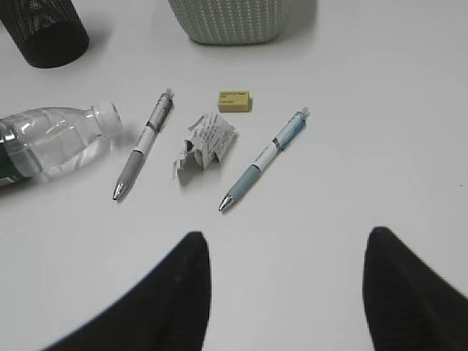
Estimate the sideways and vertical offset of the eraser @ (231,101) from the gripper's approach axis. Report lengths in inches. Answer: left 2.1 in, then down 2.1 in
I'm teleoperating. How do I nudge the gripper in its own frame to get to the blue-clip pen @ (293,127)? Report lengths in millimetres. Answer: right 12 mm, then down 71 mm, then forward 321 mm
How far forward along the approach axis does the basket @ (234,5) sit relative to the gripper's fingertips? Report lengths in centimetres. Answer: 41.4 cm
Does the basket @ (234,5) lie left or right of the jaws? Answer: left
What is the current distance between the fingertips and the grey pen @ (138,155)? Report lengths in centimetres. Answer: 34.3 cm
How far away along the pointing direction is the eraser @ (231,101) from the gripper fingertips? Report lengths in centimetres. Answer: 35.7 cm
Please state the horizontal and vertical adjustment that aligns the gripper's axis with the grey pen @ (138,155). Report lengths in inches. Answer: left 5.4 in, then down 3.6 in
